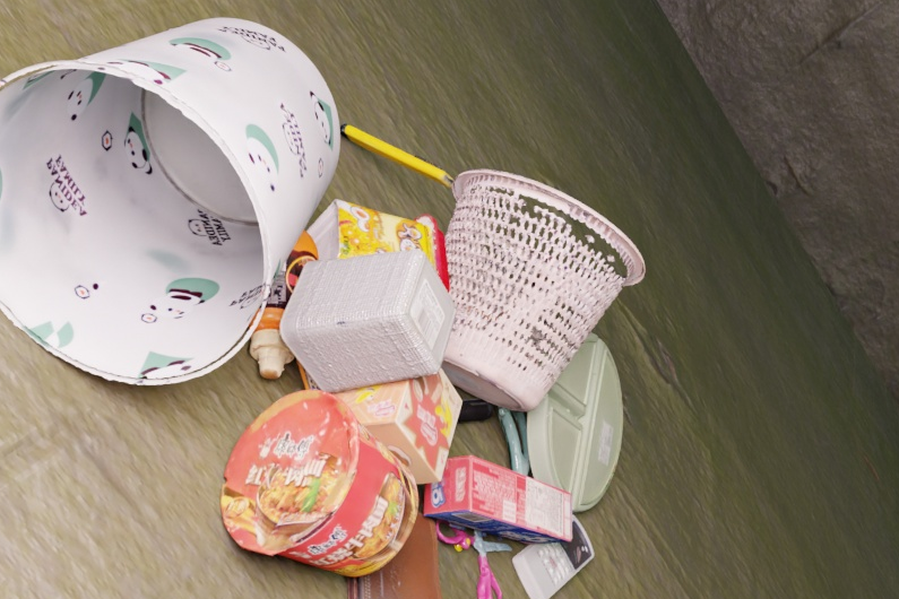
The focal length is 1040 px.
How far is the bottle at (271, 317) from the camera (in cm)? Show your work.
Edges: (304, 232), (269, 380)
Real size ≈ 13.9 cm
Size in pixels = √((304 − 269)² + (380 − 232)²) = 152 px
Depth = focal length × real size ÷ size in pixels = 1040 × 13.9 ÷ 152 = 95.1 cm
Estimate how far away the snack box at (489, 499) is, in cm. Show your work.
Edges: (424, 489), (572, 526)
Real size ≈ 15.4 cm
Size in pixels = √((572 − 424)² + (526 − 489)²) = 153 px
Depth = focal length × real size ÷ size in pixels = 1040 × 15.4 ÷ 153 = 104.7 cm
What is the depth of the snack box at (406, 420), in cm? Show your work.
Edges: (353, 389), (439, 481)
Real size ≈ 11.2 cm
Size in pixels = √((439 − 353)² + (481 − 389)²) = 126 px
Depth = focal length × real size ÷ size in pixels = 1040 × 11.2 ÷ 126 = 92.4 cm
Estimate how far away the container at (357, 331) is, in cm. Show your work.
Edges: (281, 322), (453, 322)
Real size ≈ 14.4 cm
Size in pixels = 453 − 281 = 172 px
Depth = focal length × real size ÷ size in pixels = 1040 × 14.4 ÷ 172 = 87.1 cm
